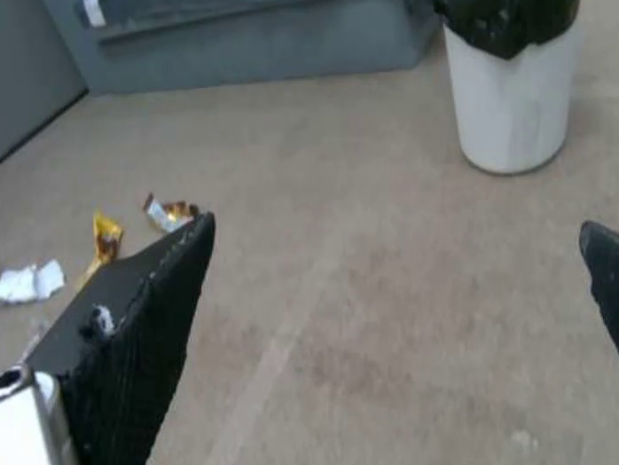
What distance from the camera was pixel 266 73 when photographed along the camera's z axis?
1382 millimetres

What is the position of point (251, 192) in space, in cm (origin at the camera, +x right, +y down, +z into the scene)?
(-13.0, -6.8, 101.5)

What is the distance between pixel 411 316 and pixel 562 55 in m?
0.390

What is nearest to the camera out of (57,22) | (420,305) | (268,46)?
(420,305)

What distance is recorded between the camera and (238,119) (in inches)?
50.41

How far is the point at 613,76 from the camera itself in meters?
0.851

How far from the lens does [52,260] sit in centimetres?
111.6

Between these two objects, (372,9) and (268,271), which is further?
(372,9)

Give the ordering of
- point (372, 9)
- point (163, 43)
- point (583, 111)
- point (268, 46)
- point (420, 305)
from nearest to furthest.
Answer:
1. point (420, 305)
2. point (583, 111)
3. point (372, 9)
4. point (268, 46)
5. point (163, 43)

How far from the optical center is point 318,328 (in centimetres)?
69.8

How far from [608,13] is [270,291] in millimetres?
959

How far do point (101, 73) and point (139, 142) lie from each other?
517 millimetres

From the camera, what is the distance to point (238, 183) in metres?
1.061

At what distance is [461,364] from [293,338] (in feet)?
0.862

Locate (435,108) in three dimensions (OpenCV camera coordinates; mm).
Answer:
(293, -214, 991)

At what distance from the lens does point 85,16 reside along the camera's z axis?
1.581 meters

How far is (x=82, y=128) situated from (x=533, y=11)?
1.575 meters

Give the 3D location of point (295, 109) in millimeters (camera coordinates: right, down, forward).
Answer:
(-34, -251, 1209)

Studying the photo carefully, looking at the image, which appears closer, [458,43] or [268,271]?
[458,43]

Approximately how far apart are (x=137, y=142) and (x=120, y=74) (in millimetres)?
419

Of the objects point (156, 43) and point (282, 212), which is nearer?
point (282, 212)

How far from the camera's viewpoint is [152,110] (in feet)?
5.097

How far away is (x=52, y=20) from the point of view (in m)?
1.810
